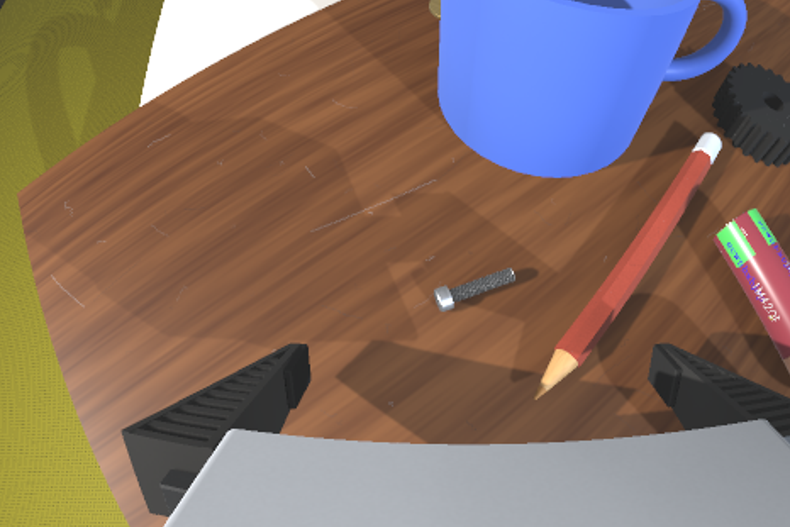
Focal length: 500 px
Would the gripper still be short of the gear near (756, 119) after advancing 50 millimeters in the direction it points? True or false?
true
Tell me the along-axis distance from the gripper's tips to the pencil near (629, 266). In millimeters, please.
around 27 millimeters
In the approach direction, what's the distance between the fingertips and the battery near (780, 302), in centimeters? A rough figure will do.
around 1 centimeter
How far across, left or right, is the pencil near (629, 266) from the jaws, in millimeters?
right: 51 millimeters
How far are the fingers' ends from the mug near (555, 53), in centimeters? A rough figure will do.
around 9 centimeters
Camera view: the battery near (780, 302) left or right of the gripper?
right
